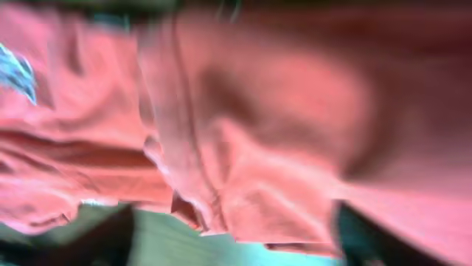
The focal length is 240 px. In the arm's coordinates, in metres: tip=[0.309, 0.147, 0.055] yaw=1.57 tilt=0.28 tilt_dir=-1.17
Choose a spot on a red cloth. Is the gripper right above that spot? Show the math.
Red cloth: at (257, 148)
Where the gripper would land: (262, 135)
Error right in the image ≈ -0.002 m
Error up in the image ≈ -0.010 m
Image right, in the arm's axes = (cos(yaw), sin(yaw)) = (cos(1.57), sin(1.57)) = (0.001, 1.000)
Image up, in the arm's axes = (-sin(yaw), cos(yaw)) = (-1.000, 0.001)
Move = error right × image right + error up × image up = -0.002 × (0.001, 1.000) + (-0.010) × (-1.000, 0.001) = (0.010, -0.002) m
Goal = tip + move = (0.309, 0.147) + (0.010, -0.002) = (0.319, 0.145) m
Distance to move = √(0.010² + (-0.002)²) = 0.010 m
Lined up (within 0.02 m)? 0.010 < 0.02, so yes
